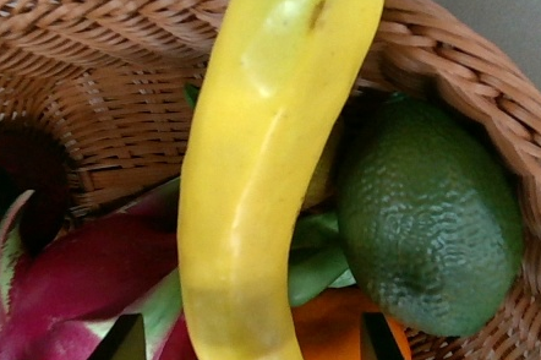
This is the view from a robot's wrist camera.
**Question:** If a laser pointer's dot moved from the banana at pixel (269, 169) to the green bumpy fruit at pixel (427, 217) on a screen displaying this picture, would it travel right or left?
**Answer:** Right.

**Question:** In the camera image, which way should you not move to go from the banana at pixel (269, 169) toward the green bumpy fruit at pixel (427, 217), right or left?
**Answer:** Left.

